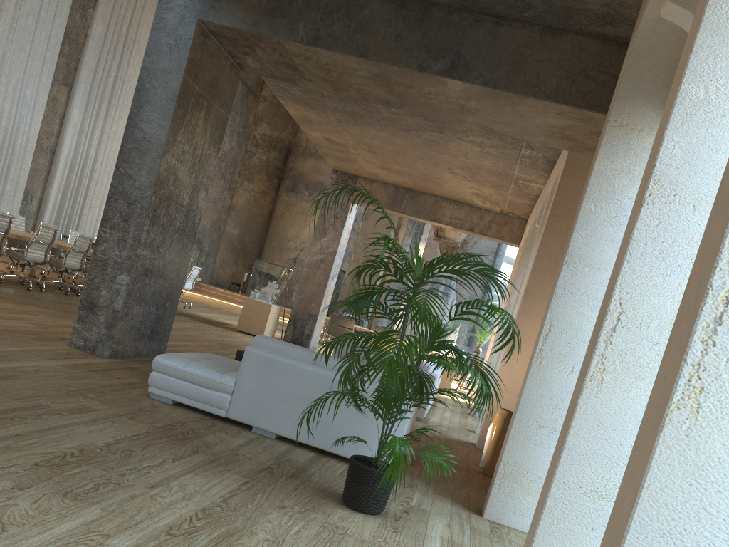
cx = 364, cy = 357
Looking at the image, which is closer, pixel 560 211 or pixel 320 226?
pixel 560 211

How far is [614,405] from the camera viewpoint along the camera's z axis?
230 cm

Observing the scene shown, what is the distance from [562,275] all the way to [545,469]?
131cm

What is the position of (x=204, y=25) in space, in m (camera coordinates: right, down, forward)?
(-1.50, -3.11, 5.86)

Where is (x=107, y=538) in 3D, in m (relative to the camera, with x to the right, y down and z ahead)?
(-1.00, 0.70, 2.43)

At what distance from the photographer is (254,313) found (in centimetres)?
1280

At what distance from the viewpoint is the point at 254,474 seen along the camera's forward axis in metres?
3.76

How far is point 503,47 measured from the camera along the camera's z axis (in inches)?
210

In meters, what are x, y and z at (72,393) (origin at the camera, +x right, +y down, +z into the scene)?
(-2.04, 0.25, 4.37)

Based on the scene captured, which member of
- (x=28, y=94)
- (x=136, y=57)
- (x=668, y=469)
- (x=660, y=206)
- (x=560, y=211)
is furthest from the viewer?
(x=136, y=57)

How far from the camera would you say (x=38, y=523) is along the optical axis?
2379 mm

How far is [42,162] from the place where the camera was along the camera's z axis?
16.3 meters

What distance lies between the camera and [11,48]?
14096 millimetres

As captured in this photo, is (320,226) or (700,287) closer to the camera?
(700,287)

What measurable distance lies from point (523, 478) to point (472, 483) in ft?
3.41

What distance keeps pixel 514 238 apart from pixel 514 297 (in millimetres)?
3179

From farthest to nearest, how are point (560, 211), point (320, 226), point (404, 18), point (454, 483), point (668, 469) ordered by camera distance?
point (320, 226), point (560, 211), point (404, 18), point (454, 483), point (668, 469)

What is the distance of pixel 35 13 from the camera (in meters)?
14.4

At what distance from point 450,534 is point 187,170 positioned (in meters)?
4.60

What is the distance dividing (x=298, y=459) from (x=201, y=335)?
21.0ft

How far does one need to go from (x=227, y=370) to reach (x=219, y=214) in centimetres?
2366

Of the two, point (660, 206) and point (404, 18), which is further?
point (404, 18)

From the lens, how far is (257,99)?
2745cm
